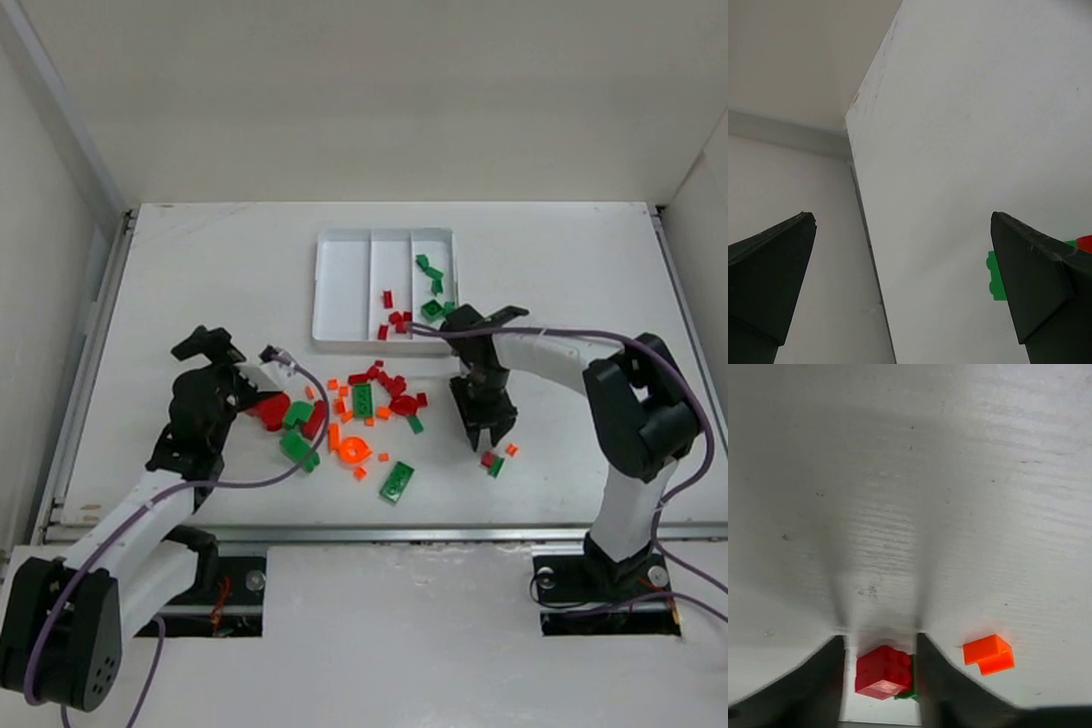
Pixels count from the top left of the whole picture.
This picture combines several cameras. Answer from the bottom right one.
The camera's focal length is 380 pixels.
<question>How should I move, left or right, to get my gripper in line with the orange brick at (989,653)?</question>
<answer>To grasp the orange brick at (989,653), the jaws have to slide right.</answer>
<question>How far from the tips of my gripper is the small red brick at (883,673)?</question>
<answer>The gap between the jaw tips and the small red brick at (883,673) is about 0.013 metres.</answer>
